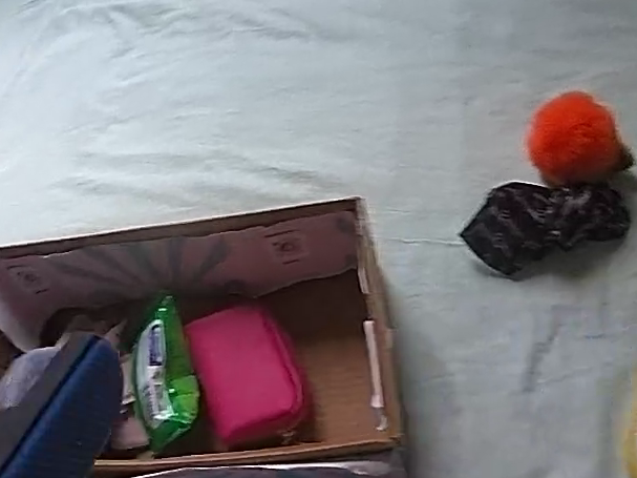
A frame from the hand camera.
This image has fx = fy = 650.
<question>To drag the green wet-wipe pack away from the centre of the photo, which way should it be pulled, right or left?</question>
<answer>Left.</answer>
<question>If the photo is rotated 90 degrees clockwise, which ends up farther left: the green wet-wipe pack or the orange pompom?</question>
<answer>The green wet-wipe pack.</answer>
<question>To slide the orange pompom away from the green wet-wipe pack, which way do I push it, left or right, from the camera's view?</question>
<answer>Right.</answer>
